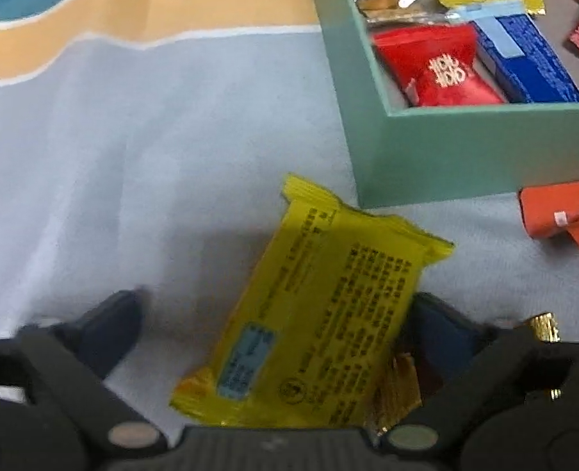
Looking through the camera, point (333, 119) is about 20.3 centimetres away.
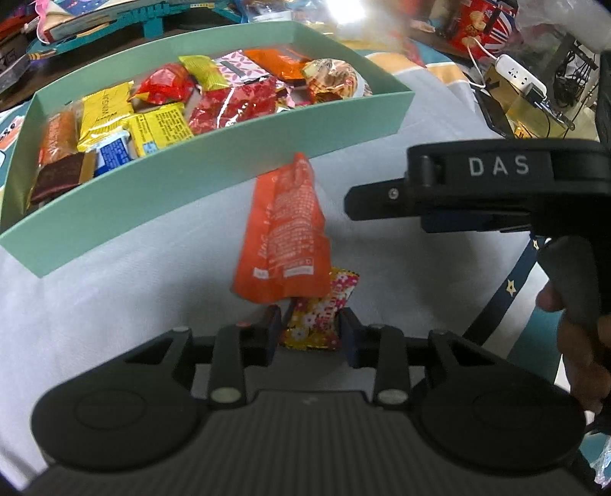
Looking through the camera, point (385, 265) is about 20.3 centimetres away.
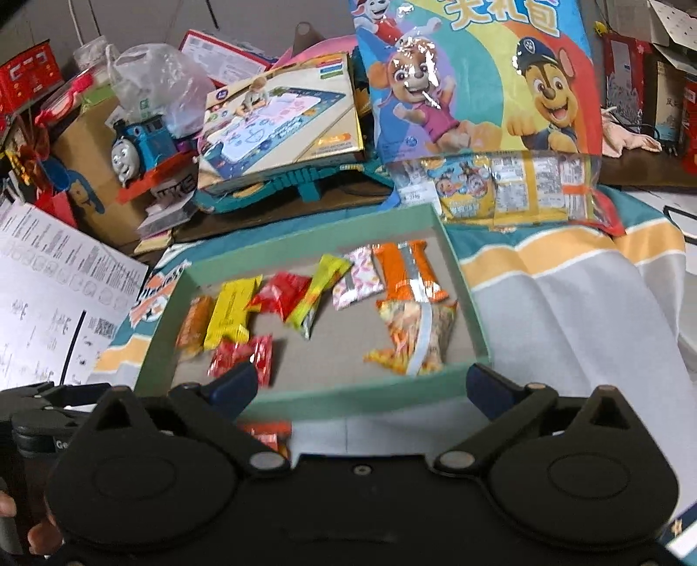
Looking through the camera, point (330, 272) is about 38.8 centimetres away.
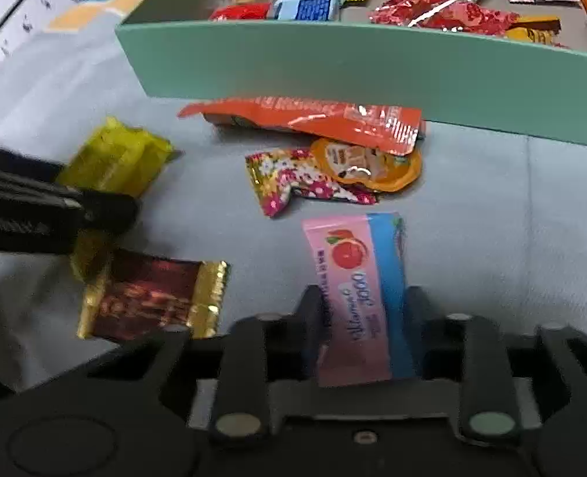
Looking through the camera, point (494, 262) is about 17.0 centimetres away.
